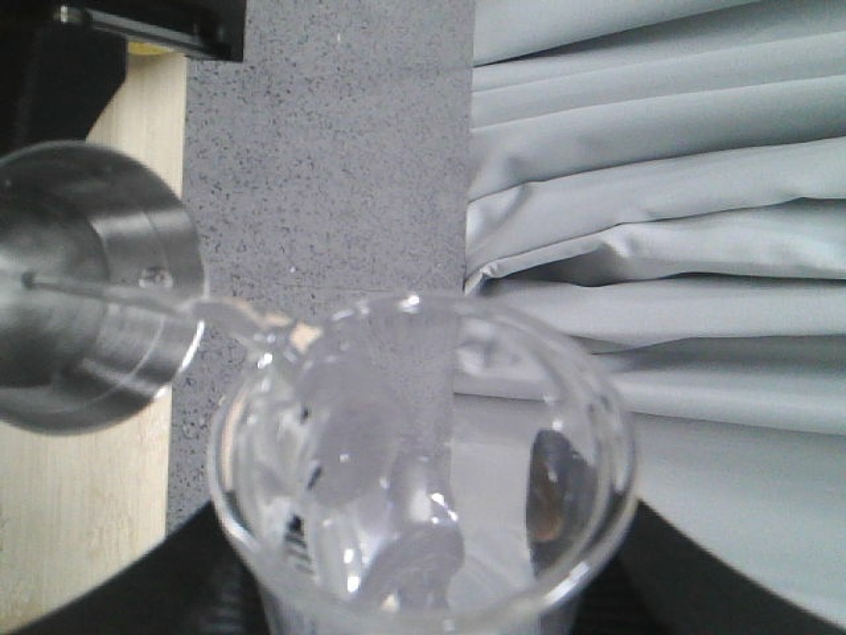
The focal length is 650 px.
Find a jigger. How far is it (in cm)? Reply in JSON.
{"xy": [89, 218], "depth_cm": 11.7}
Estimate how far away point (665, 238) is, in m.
0.469
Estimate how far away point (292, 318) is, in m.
0.364
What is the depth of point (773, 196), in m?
0.437
